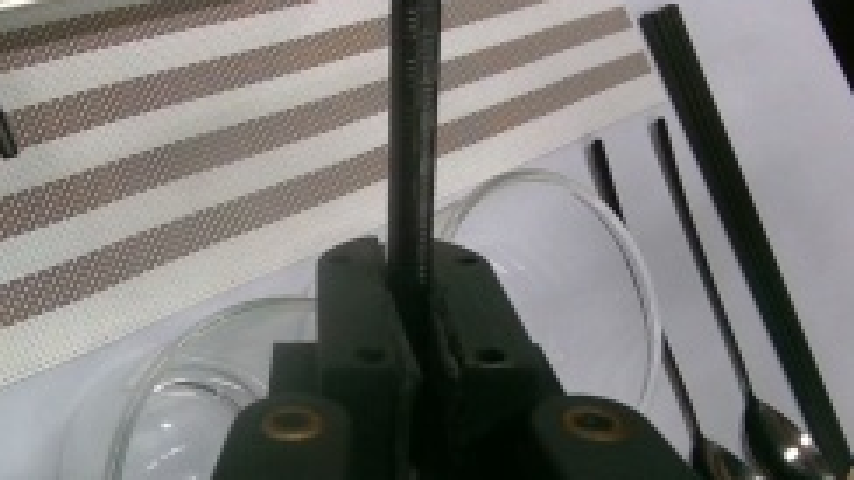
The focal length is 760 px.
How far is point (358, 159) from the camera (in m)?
0.27
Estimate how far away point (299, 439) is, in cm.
7.1
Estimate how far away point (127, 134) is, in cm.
22.8
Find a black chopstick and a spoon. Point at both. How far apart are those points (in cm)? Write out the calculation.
Black chopstick: pixel (663, 26), depth ≈ 35.8 cm
Spoon: pixel (789, 457), depth ≈ 32.6 cm
Gap in the image plane ≈ 20.0 cm
Depth gap = 35.8 - 32.6 = 3.2 cm
Distance = √(gap in the image plane² + depth gap²) = √(20.0² + 3.2²) = 20.3 cm
